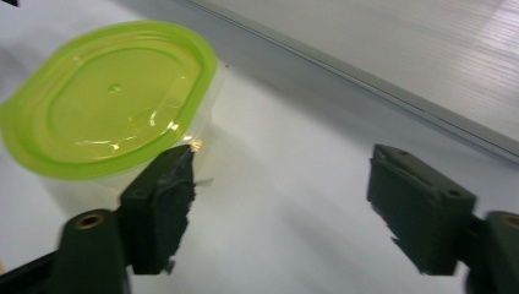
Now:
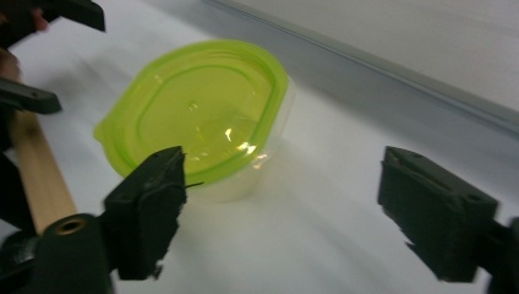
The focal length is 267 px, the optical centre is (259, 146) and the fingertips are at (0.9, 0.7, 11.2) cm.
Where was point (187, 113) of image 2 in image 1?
[108, 96]
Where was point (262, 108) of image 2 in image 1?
[189, 90]
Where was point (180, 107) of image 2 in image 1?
[100, 90]
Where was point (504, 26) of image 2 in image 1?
[425, 28]
